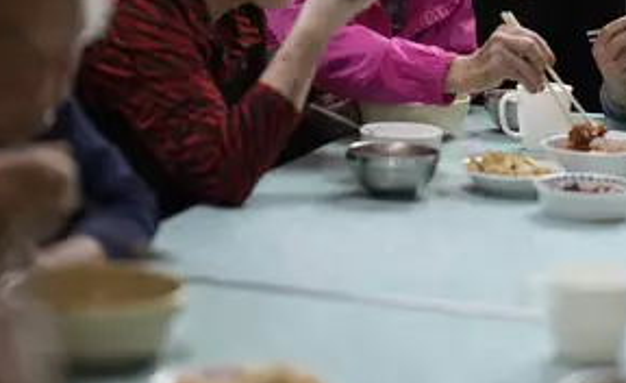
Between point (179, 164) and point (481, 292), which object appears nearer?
point (481, 292)

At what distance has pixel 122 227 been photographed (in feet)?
6.45

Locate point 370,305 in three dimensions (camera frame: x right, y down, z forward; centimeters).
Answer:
(7, 14, 191)

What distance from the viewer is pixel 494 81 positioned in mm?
2996

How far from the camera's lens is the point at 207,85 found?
2.41 m

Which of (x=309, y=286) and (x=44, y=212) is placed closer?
(x=44, y=212)

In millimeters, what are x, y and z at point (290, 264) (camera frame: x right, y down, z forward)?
(-30, 96, 2097)

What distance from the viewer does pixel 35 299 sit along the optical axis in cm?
145

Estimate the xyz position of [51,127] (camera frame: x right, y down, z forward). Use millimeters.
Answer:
(-318, -79, 1943)

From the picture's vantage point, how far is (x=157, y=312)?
1.64 m

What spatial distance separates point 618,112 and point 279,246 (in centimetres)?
138

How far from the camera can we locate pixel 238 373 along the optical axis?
155cm

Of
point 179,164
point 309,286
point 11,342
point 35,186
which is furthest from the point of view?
point 179,164

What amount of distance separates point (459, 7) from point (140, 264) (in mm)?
1833

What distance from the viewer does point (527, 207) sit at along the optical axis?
249cm

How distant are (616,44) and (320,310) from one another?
150 centimetres

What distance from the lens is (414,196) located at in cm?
252

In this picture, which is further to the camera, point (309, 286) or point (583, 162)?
point (583, 162)

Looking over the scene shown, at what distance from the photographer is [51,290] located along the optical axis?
1641 millimetres

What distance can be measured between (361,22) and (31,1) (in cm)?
161

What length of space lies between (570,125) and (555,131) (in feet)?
0.11

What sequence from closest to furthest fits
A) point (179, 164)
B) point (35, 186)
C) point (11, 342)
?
point (11, 342), point (35, 186), point (179, 164)

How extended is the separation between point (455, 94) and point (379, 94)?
0.15 meters
